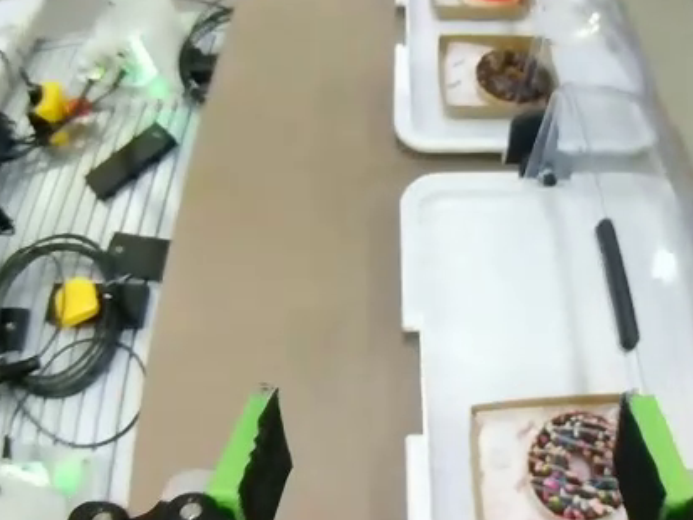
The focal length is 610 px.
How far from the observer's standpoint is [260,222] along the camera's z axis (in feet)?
2.142

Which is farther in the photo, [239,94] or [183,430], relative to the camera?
[239,94]

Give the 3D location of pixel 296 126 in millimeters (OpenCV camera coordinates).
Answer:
(-63, -160, 721)

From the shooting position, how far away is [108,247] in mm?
825

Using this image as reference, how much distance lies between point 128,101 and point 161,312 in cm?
53.2

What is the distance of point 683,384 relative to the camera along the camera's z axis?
499 millimetres

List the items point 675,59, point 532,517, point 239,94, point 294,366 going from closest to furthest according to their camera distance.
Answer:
point 532,517 < point 294,366 < point 239,94 < point 675,59

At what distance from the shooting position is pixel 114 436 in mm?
695

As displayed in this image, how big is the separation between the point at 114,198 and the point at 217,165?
27.2 cm

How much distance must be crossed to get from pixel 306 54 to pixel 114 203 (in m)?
0.362

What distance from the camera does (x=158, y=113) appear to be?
38.06 inches

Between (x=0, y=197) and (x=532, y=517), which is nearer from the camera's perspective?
(x=532, y=517)

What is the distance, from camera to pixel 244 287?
2.011ft

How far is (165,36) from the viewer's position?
0.948 metres

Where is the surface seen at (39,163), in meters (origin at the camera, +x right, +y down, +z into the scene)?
(-0.527, -0.157, 0.942)

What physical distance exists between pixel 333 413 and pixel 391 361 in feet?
0.241

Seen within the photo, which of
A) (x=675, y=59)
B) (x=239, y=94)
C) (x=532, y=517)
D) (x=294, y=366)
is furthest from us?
(x=675, y=59)

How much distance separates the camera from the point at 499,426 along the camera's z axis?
1.661 ft

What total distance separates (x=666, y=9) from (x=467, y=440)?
2.379m

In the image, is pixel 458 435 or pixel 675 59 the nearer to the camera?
pixel 458 435

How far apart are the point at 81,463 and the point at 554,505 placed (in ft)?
1.801

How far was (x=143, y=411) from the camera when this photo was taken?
0.552 metres

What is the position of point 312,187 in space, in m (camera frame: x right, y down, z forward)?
(-0.038, -0.080, 0.672)
